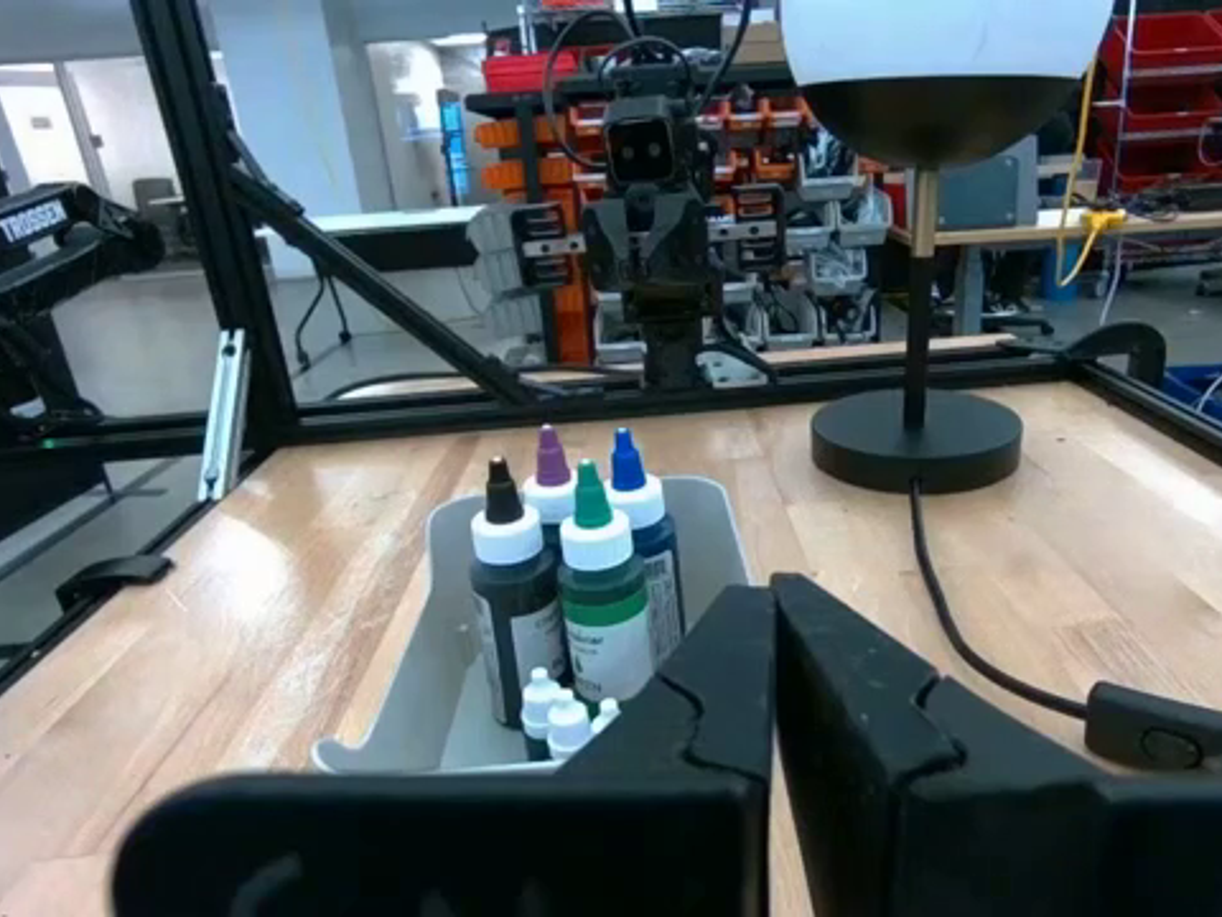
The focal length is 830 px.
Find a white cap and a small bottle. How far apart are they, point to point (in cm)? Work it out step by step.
White cap: at (596, 548), depth ~ 31.7 cm
Small bottle: at (512, 569), depth ~ 33.5 cm
Offset in the image plane ~ 3.7 cm
Depth offset = 33.5 - 31.7 = 1.8 cm
Straight-line distance = sqrt(offset in the image plane**2 + depth offset**2) = sqrt(3.7**2 + 1.8**2) = 4.1 cm
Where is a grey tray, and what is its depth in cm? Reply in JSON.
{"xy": [434, 734], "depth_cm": 33.8}
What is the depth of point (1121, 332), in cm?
74.9
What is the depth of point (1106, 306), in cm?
331.1
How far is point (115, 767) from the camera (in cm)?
35.6
